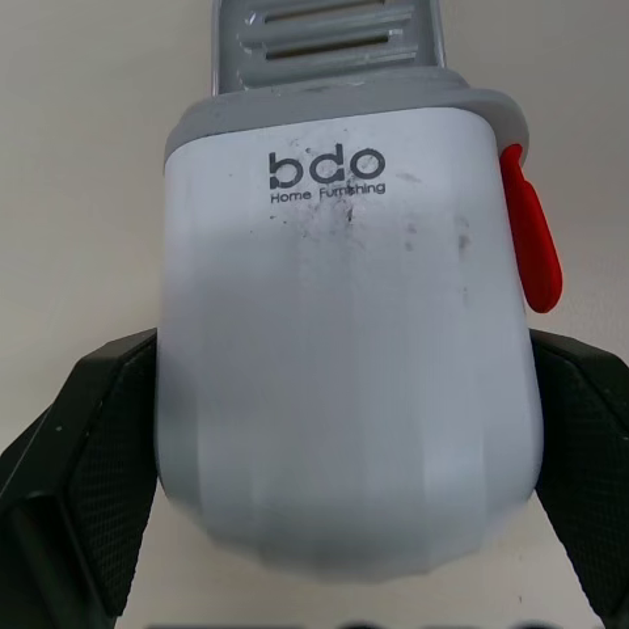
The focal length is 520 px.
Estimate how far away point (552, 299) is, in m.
0.091
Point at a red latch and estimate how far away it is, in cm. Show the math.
Position in the image: (530, 250)
Edge pixels: (507, 147), (550, 310)
Apparent span = sqrt((550 - 507)^2 + (310 - 147)^2) = 169 px
Actual span ≈ 3.2 cm
Depth = focal length * actual span / apparent span = 520 * 3.2 / 169 = 9.8 cm
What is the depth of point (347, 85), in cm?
9.1
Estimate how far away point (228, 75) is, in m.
0.107
